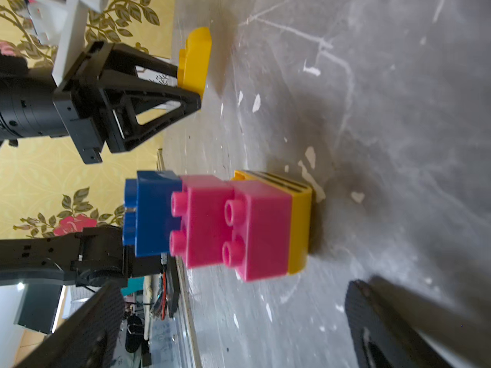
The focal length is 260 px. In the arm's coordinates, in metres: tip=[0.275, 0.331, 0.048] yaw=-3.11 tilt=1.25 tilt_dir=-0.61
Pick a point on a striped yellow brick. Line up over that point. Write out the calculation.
Striped yellow brick: pixel (298, 226)
Where the gripper would land: (323, 280)
Error right in the picture ≈ 0.001 m
Error up in the picture ≈ 0.022 m
Picture right, in the arm's axes = (cos(yaw), sin(yaw)) = (cos(-3.11), sin(-3.11)) = (-1.000, -0.032)
Picture up, in the arm's axes = (-sin(yaw), cos(yaw)) = (0.032, -1.000)
Move = error right × picture right + error up × picture up = 0.001 × (-1.000, -0.032) + 0.022 × (0.032, -1.000) = (0.000, -0.022) m
Goal = tip + move = (0.275, 0.331) + (0.000, -0.022) = (0.275, 0.309) m
Distance to move = √(0.000² + (-0.022)²) = 0.022 m
Already lined up (within 0.02 m)? 0.022 ≥ 0.02, so no
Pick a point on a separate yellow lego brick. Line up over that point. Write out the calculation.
Separate yellow lego brick: pixel (193, 63)
Where the gripper would land: (323, 280)
Error right in the picture ≈ -0.099 m
Error up in the picture ≈ 0.127 m
Picture right, in the arm's axes = (cos(yaw), sin(yaw)) = (cos(-3.11), sin(-3.11)) = (-1.000, -0.032)
Picture up, in the arm's axes = (-sin(yaw), cos(yaw)) = (0.032, -1.000)
Move = error right × picture right + error up × picture up = -0.099 × (-1.000, -0.032) + 0.127 × (0.032, -1.000) = (0.103, -0.124) m
Goal = tip + move = (0.275, 0.331) + (0.103, -0.124) = (0.378, 0.207) m
Distance to move = √(0.103² + (-0.124)²) = 0.161 m
Already lined up (within 0.02 m)? 0.161 ≥ 0.02, so no
